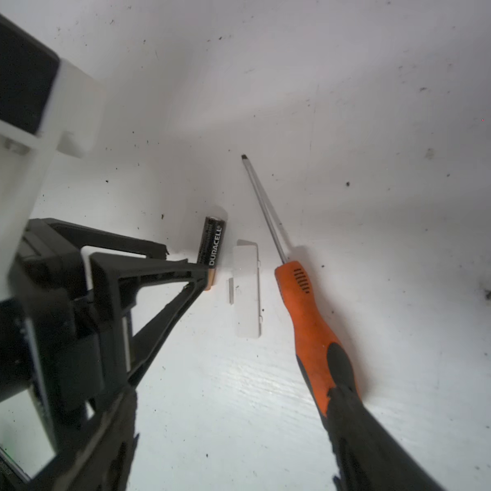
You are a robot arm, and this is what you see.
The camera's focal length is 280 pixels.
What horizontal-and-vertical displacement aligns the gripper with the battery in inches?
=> Left by 0.4in / up by 0.6in
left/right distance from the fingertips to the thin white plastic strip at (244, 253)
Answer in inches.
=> Right by 0.4in
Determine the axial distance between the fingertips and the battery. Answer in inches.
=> ~4.5in
